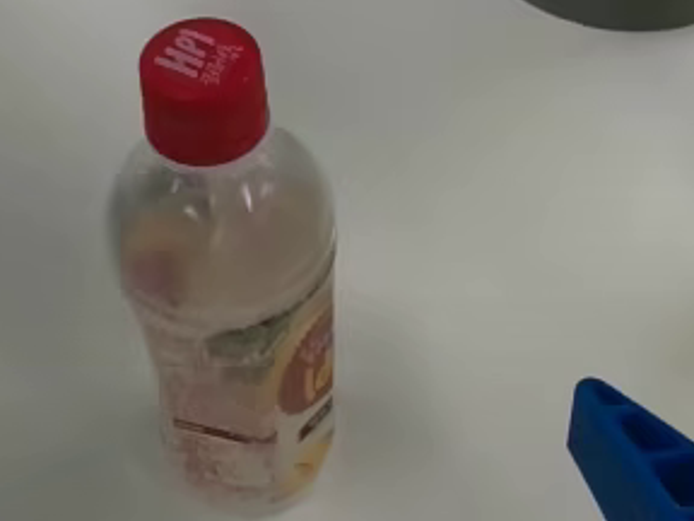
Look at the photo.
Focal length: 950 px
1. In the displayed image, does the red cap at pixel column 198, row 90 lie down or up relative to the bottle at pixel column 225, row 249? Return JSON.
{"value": "up"}
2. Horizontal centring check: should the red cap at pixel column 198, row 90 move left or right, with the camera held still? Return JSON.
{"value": "right"}
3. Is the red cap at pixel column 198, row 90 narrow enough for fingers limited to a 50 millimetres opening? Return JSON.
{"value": true}
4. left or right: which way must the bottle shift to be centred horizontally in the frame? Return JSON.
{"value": "right"}
